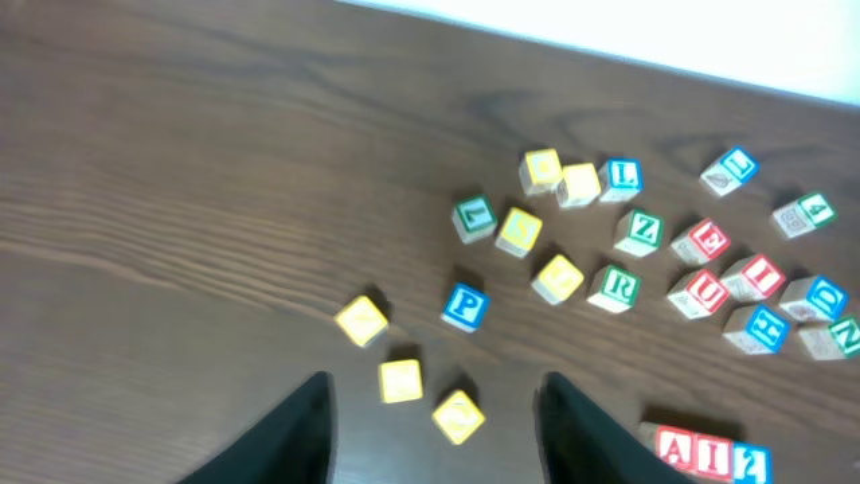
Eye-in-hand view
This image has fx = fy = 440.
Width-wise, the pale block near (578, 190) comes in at 38 millimeters.
